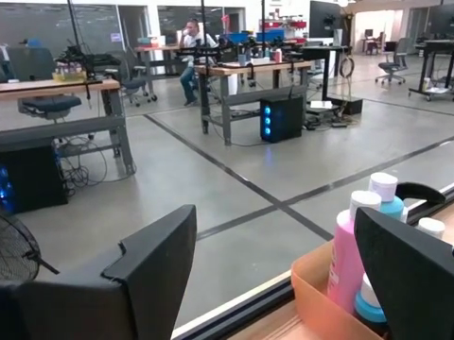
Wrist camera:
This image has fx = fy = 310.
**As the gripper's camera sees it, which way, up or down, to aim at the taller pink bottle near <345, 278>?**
Down.

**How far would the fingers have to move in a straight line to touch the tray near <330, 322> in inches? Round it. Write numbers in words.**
Ten inches.

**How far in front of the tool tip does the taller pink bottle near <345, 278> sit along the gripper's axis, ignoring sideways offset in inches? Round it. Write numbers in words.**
Six inches.

